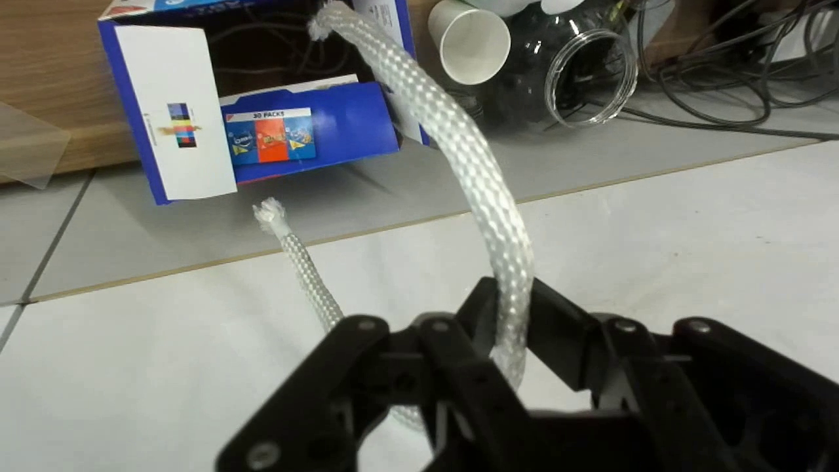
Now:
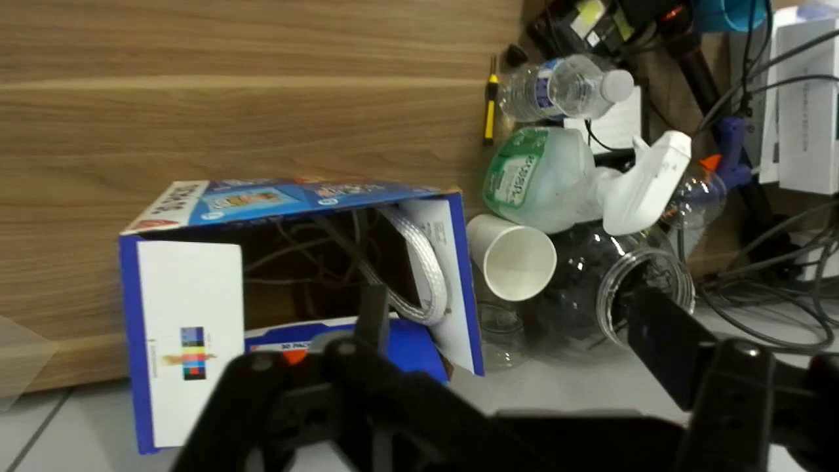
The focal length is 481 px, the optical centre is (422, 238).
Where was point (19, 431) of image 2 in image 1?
[59, 205]
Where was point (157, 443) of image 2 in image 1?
[169, 196]
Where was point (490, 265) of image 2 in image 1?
[448, 51]
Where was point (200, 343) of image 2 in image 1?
[186, 117]
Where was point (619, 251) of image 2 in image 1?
[575, 33]
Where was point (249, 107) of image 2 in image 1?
out of view
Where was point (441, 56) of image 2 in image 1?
out of view
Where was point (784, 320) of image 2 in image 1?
[734, 102]
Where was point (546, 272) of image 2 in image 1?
[501, 56]
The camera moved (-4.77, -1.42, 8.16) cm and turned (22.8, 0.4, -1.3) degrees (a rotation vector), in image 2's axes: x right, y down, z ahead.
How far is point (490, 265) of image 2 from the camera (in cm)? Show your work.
Same point in image 1: (448, 51)
Lens distortion: small
With the camera's turn undone = (448, 51) rotated by (-22.8, -0.4, 1.3) degrees = (445, 252)
Shift in x = 445 - 490 = -45 px
Pixels from centre = 445 - 422 = 23 px
Depth = (focal length * move right - pixels from centre * move ahead) / shift = (481 * (-4.77) - 23 * 8.16) / (-45) = (-2294.37 - 187.68) / (-45) = -2482.05 / (-45) = 55.2 cm
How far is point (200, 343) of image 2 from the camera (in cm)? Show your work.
Same point in image 1: (186, 117)
Lens distortion: small
With the camera's turn undone = (186, 117) rotated by (-22.8, -0.4, 1.3) degrees = (187, 306)
Shift in y = 306 - 343 = -37 px
Pixels from centre = 306 - 238 = 68 px
Depth = (focal length * move down - pixels from centre * move ahead) / shift = (481 * (-1.42) - 68 * 8.16) / (-37) = (-683.02 - 554.88) / (-37) = -1237.9 / (-37) = 33.5 cm
